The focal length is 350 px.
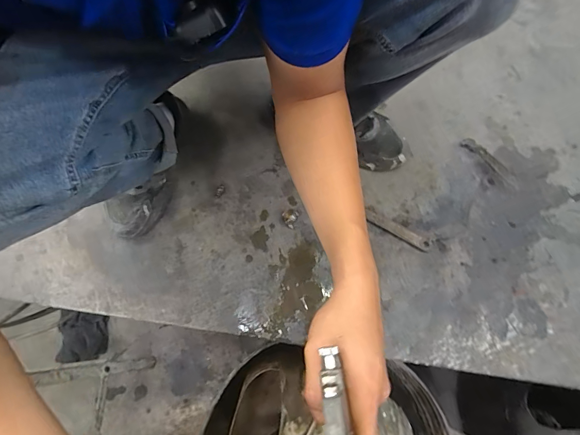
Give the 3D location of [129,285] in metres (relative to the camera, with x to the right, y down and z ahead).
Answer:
(-0.301, 0.128, 0.664)

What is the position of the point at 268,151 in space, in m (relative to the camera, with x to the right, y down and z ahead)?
(-0.045, -0.140, 0.757)

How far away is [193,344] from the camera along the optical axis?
44.64 inches

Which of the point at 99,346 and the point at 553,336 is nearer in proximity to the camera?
the point at 553,336

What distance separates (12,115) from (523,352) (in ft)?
2.553

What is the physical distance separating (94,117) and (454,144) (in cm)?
68.3

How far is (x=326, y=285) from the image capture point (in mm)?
654

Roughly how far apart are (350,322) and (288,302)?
0.355 meters

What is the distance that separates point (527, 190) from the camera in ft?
2.365

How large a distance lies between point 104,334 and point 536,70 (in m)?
1.403

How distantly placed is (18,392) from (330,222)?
0.903 ft

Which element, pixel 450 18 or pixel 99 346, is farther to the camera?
pixel 99 346

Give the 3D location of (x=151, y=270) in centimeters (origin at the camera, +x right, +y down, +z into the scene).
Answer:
(-26.4, 10.2, 67.4)

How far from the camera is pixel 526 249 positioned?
2.232ft

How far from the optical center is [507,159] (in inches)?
28.76

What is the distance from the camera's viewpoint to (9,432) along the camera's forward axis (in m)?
0.222

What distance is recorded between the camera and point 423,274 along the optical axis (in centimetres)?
66.4

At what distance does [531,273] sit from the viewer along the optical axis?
662 mm

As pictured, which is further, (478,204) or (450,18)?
(478,204)

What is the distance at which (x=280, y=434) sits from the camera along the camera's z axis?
2.058 feet

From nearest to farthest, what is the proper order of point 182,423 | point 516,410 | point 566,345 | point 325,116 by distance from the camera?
point 325,116, point 566,345, point 516,410, point 182,423

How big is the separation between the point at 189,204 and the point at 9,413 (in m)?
0.513

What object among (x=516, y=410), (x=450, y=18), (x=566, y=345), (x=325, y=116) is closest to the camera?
(x=450, y=18)
